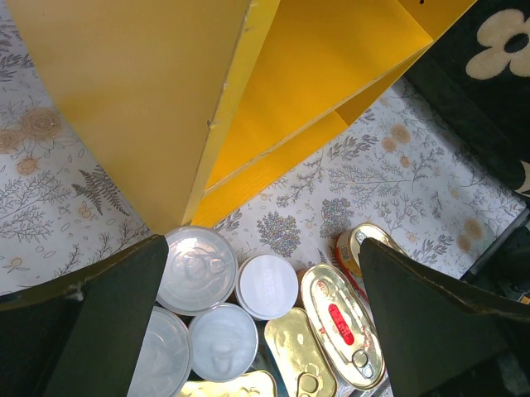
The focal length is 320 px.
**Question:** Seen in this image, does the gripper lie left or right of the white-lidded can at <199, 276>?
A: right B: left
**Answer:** A

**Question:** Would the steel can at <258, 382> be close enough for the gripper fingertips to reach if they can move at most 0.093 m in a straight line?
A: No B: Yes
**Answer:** A

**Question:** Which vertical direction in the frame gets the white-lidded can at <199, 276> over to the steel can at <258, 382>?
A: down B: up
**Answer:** A

